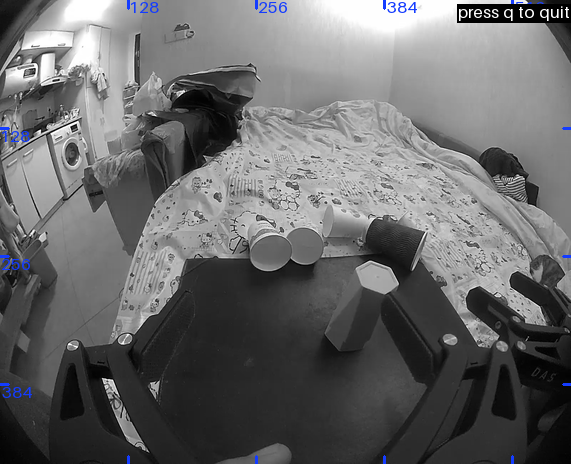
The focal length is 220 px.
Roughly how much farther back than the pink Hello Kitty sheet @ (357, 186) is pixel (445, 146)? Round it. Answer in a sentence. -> Relative to the camera, pixel (445, 146) is deeper than the pink Hello Kitty sheet @ (357, 186) by 14 inches.
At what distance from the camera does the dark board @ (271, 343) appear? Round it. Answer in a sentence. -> The dark board @ (271, 343) appears at a camera distance of 10 inches.
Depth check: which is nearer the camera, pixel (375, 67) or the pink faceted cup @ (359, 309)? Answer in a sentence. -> Between the pink faceted cup @ (359, 309) and pixel (375, 67), the nearer to the camera turns out to be the pink faceted cup @ (359, 309).
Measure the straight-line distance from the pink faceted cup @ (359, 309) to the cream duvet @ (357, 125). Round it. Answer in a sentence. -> A straight line from the pink faceted cup @ (359, 309) to the cream duvet @ (357, 125) would be 56 inches long.
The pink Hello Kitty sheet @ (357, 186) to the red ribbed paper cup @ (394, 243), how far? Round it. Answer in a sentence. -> Going straight from the pink Hello Kitty sheet @ (357, 186) to the red ribbed paper cup @ (394, 243) covers 13 inches.
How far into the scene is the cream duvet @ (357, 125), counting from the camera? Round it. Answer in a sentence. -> Measured from the camera, the cream duvet @ (357, 125) is 53 inches away.
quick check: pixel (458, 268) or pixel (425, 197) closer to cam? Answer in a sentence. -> Of pixel (458, 268) and pixel (425, 197), nearest the camera position is pixel (458, 268).
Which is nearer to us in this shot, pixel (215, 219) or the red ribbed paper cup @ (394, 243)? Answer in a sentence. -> Of pixel (215, 219) and the red ribbed paper cup @ (394, 243), the one in front from the camera's view is the red ribbed paper cup @ (394, 243).
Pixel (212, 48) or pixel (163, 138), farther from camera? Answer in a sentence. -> Between pixel (212, 48) and pixel (163, 138), the one lying at greater depth is pixel (212, 48).
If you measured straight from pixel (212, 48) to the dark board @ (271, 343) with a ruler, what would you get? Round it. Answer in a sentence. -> Pixel (212, 48) and the dark board @ (271, 343) sit about 69 inches from each other.
